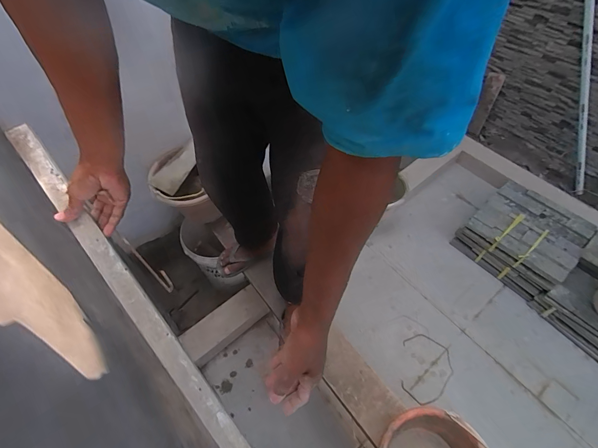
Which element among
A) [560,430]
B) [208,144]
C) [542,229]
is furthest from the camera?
[542,229]

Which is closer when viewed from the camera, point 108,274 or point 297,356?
point 297,356

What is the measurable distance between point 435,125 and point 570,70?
1742 mm

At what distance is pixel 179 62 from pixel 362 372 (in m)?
0.831

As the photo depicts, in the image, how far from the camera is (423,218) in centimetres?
155.9

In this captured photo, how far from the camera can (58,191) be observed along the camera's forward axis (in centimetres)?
48.6

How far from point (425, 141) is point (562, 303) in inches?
53.73

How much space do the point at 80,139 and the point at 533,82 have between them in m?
2.001

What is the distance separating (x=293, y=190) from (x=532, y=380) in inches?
49.23

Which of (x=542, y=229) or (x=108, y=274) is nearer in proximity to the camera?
(x=108, y=274)

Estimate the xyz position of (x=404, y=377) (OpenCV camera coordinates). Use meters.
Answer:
(0.395, 0.574, 1.159)

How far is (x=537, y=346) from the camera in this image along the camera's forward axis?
119.5 centimetres

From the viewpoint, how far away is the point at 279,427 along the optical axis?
1087mm

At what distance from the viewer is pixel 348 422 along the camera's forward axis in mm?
1095

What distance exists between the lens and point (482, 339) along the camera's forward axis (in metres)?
1.225

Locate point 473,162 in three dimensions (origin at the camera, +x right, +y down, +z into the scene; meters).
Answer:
(0.898, -0.315, 1.594)

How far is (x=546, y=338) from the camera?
119.9 centimetres

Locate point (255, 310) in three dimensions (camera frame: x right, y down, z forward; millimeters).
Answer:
(-178, 355, 1275)

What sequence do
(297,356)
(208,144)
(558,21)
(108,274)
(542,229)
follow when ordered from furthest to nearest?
(558,21), (542,229), (208,144), (108,274), (297,356)

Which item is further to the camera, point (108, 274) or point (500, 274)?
point (500, 274)

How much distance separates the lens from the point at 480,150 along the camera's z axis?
1572 millimetres

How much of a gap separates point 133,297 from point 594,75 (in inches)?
78.50

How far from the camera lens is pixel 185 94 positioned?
0.571 metres
